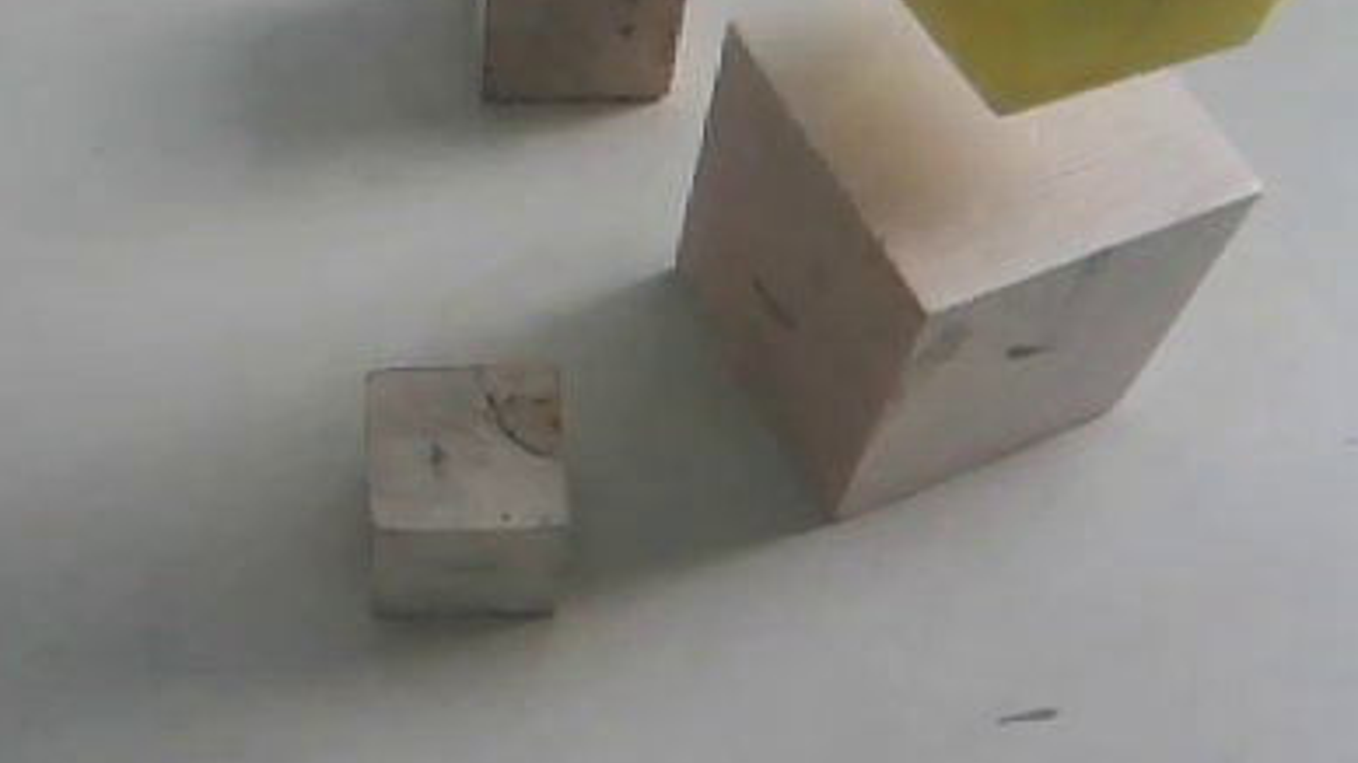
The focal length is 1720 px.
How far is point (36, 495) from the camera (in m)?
0.377
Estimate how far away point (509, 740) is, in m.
0.360
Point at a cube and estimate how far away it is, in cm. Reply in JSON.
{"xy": [943, 278], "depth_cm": 32.3}
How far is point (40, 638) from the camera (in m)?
0.361
